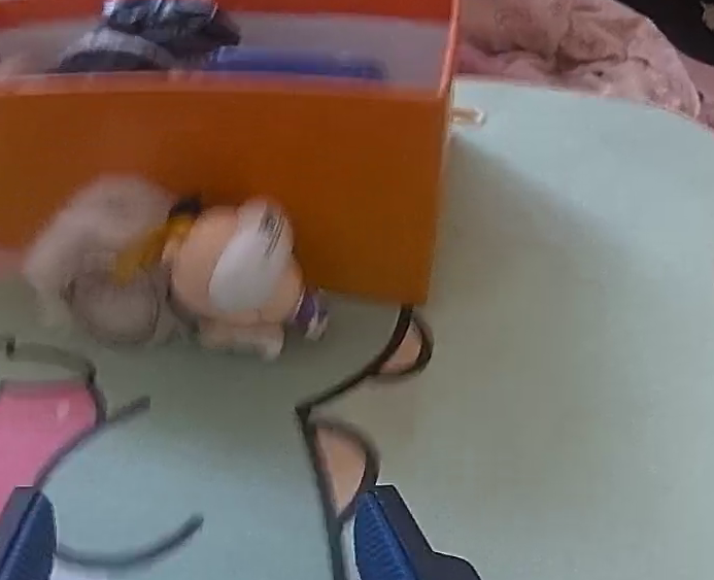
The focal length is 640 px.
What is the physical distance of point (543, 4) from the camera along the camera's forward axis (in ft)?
1.909

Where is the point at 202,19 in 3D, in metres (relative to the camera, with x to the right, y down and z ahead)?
(-0.057, -0.110, 0.234)

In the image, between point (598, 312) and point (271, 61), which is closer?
point (598, 312)

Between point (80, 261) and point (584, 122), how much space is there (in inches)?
9.65

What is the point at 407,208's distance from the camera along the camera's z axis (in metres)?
0.166

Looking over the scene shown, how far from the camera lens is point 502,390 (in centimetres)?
16.8

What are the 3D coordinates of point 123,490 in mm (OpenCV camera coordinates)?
(-54, 48, 138)

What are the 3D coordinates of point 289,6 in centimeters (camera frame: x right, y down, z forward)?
(-2.4, -12.1, 25.2)

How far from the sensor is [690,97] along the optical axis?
1.984ft

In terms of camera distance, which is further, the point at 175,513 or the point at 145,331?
the point at 145,331

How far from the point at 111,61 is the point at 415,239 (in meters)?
0.134

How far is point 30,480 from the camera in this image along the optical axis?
5.38 inches

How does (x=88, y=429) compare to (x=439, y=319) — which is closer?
(x=88, y=429)

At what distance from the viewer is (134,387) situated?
162 mm

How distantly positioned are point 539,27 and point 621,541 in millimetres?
587

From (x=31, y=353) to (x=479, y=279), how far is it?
14.1cm

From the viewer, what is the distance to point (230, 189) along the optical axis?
6.68 inches

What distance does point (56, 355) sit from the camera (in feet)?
0.554

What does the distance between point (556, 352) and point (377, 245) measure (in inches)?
2.40

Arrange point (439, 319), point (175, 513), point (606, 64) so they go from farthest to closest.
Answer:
point (606, 64) > point (439, 319) > point (175, 513)

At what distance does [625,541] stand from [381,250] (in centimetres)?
9.9

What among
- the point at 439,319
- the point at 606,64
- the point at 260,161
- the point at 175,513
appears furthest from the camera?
the point at 606,64

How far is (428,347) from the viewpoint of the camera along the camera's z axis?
0.179 meters
